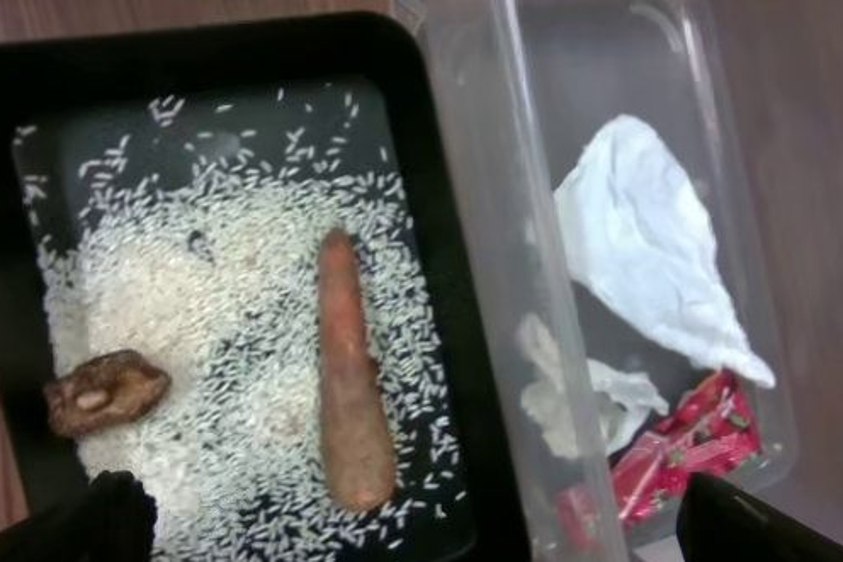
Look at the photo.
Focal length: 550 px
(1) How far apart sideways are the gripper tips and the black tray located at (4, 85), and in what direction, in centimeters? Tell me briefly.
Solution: 16.1 centimetres left, more or less.
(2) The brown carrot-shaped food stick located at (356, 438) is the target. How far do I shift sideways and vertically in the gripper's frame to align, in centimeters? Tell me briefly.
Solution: The gripper should go 2.5 centimetres left and 8.3 centimetres down.
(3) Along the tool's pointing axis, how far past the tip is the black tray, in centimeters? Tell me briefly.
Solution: Approx. 16.0 centimetres.
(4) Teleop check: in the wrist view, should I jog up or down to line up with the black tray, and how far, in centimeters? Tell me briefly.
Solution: 5.6 centimetres up relative to the gripper axis.
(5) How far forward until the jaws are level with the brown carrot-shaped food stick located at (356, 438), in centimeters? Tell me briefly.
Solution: Around 11.8 centimetres forward.
